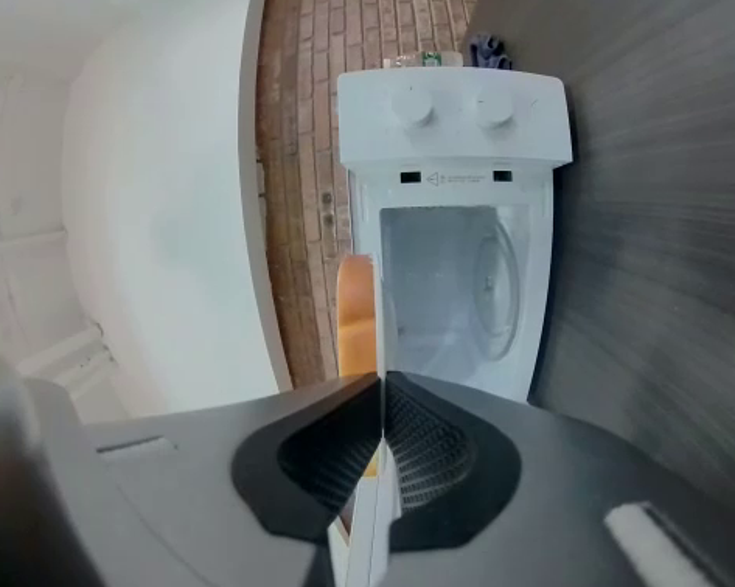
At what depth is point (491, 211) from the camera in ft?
1.11

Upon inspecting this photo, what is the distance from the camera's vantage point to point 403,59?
455 mm

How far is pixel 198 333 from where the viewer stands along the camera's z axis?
84.0 centimetres

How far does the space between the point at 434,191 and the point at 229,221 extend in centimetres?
66.9

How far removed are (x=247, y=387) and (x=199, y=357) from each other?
246mm

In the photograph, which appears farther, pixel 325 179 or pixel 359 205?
pixel 325 179

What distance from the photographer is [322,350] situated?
91.4 cm

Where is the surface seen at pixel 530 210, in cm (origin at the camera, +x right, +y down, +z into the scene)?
(18.3, -9.0, 21.5)

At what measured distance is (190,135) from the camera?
57.3 cm

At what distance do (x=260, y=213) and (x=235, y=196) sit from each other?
4.40 inches

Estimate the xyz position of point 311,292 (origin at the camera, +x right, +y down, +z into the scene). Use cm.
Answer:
(-20.0, -0.1, 83.4)

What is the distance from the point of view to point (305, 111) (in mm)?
616

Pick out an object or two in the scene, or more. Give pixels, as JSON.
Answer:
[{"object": "plate", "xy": [356, 319]}]

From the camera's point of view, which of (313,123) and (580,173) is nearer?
(580,173)

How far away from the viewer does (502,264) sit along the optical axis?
1.086 feet

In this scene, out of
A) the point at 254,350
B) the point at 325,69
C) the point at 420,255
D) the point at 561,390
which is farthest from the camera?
the point at 254,350

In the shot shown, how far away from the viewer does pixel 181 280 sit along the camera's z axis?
2.524 feet

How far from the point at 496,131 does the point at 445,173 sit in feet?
0.22
